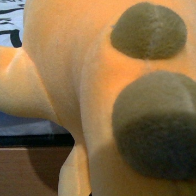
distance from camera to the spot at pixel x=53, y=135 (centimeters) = 25.7
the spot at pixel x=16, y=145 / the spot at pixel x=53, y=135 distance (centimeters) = 4.8
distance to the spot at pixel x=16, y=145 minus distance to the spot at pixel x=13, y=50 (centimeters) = 14.4
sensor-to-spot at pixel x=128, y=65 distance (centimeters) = 5.9
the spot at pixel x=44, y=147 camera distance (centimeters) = 26.4
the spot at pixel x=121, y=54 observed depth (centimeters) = 6.1
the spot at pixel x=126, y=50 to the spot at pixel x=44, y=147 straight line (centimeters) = 22.8
